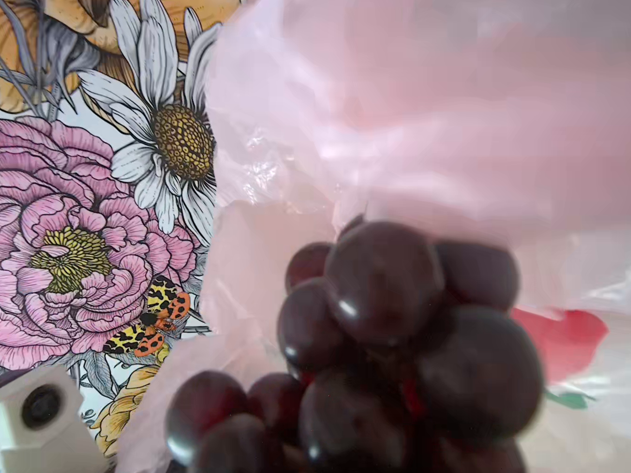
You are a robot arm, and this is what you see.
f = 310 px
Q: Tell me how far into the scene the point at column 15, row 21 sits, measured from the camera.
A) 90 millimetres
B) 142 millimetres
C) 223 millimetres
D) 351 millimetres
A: D) 351 millimetres
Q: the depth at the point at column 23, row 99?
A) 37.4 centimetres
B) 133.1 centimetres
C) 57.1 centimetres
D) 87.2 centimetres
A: A) 37.4 centimetres
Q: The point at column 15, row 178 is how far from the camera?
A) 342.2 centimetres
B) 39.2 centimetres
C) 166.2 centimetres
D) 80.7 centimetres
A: B) 39.2 centimetres
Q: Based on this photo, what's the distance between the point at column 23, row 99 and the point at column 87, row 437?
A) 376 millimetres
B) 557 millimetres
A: A) 376 millimetres
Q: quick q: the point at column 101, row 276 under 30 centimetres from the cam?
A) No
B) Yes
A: A) No
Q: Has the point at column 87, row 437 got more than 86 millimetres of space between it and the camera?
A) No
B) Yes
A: B) Yes
